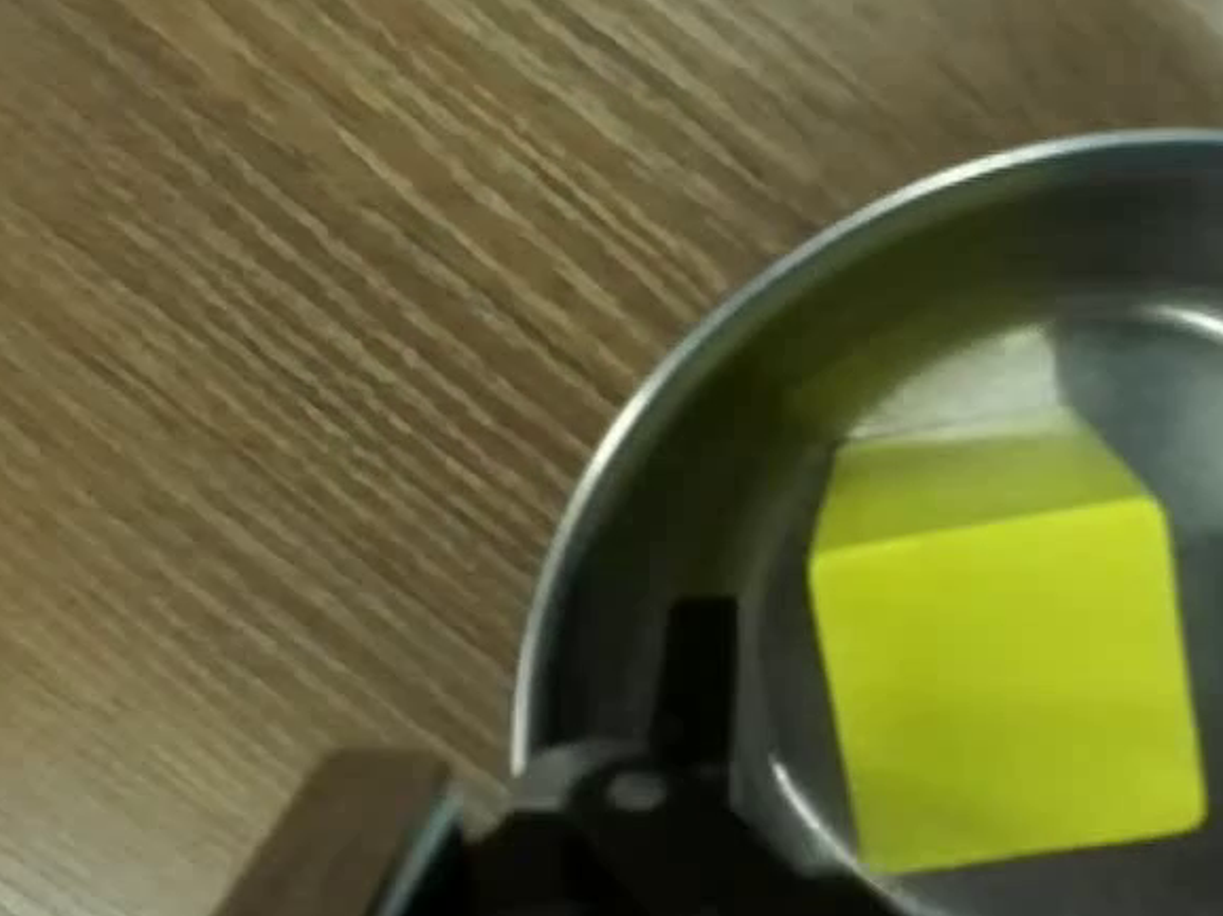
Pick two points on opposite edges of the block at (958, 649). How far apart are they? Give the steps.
Real size ~ 3.4 cm
Edge pixels: (823, 669), (1179, 617)
Size in pixels = sqrt((1179 - 823)**2 + (669 - 617)**2) = 360 px
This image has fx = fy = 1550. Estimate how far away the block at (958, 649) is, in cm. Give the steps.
Distance = focal length * real size / size in pixels = 1550 * 3.4 / 360 = 14.6 cm
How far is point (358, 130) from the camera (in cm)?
19.3
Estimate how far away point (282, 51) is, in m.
0.19
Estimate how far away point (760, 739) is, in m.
0.20
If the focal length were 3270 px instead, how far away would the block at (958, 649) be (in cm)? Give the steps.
Distance = focal length * real size / size in pixels = 3270 * 3.4 / 360 = 30.9 cm
